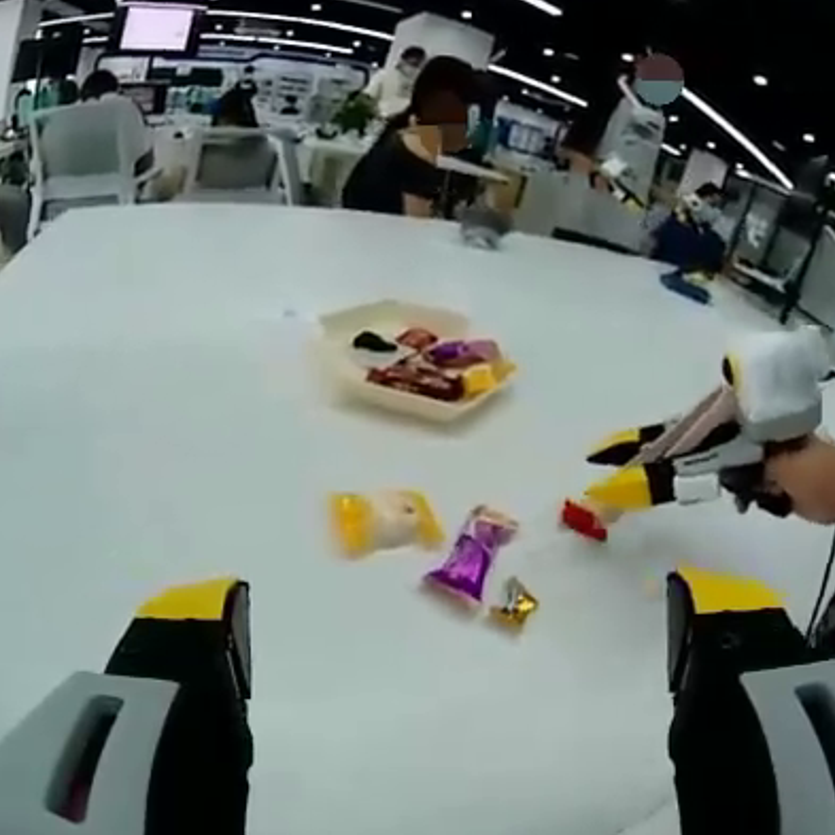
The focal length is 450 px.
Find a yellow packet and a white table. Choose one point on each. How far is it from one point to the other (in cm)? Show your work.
Yellow packet: at (381, 521), depth ≈ 28.7 cm
White table: at (77, 423), depth ≈ 28.2 cm
Difference across the image ≈ 27.3 cm
Depth difference = 28.7 - 28.2 = 0.5 cm
Total distance = sqrt(difference across the image^2 + depth difference^2) = sqrt(27.3^2 + 0.5^2) = 27.3 cm
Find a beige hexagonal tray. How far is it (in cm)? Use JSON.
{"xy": [341, 360], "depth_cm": 45.4}
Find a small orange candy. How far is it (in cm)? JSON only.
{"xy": [513, 602], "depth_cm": 26.2}
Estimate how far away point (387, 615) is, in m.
0.244
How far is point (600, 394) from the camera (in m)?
0.554
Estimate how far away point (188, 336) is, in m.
0.433
